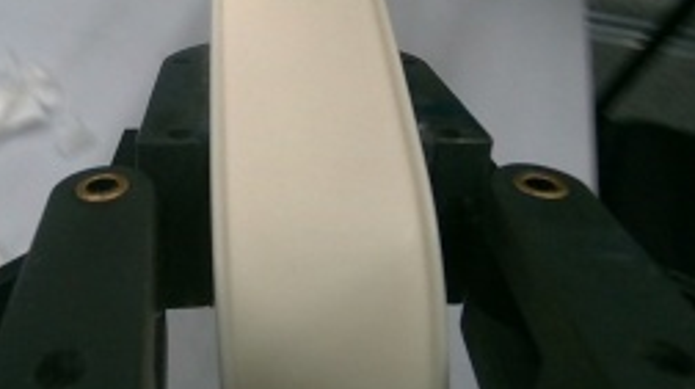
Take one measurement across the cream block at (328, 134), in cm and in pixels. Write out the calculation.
Actual size ≈ 2.7 cm
Edges: (210, 140), (417, 131)
Size in pixels = √((417 - 210)² + (140 - 131)²) = 207 px
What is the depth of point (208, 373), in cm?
18.9
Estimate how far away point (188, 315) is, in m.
0.20
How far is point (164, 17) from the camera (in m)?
0.29
